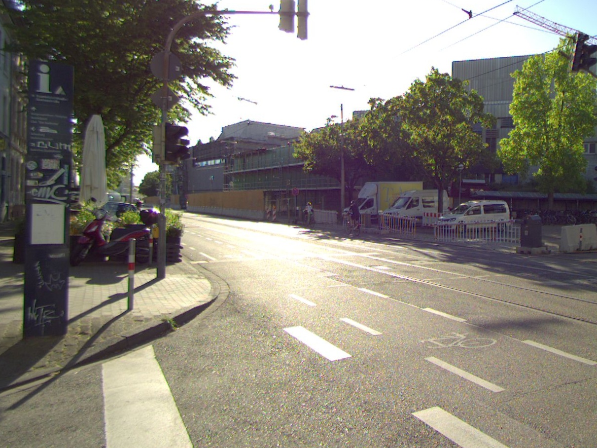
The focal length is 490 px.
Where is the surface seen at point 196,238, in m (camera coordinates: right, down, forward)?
(-4.08, 0.55, 20.87)

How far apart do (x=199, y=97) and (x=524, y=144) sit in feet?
92.9

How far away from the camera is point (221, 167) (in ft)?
269

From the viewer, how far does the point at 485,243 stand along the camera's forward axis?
67.2 feet

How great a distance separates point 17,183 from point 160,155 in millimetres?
4564

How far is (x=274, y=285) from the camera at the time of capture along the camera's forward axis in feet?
30.6

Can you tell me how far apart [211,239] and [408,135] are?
49.9ft

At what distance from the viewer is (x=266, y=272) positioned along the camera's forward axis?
1136cm

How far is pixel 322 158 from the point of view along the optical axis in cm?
4062

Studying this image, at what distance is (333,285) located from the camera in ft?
30.3

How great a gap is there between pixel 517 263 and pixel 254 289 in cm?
792

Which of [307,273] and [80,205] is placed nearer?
[307,273]

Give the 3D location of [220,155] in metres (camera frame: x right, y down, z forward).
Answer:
(-12.38, -10.78, 81.71)

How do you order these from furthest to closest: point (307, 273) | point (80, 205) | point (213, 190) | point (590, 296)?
point (213, 190) > point (80, 205) > point (307, 273) > point (590, 296)

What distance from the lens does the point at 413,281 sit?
9633 mm

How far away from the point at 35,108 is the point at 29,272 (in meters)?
1.65

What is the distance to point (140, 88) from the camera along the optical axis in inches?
968

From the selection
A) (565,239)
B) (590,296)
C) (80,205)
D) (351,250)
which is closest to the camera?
(590,296)

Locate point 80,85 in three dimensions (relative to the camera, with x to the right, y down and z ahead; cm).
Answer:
(-773, -481, 1865)

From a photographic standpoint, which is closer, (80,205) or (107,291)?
(107,291)

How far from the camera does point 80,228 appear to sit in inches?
449

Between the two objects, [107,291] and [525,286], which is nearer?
[107,291]

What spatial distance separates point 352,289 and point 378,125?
23.6 metres
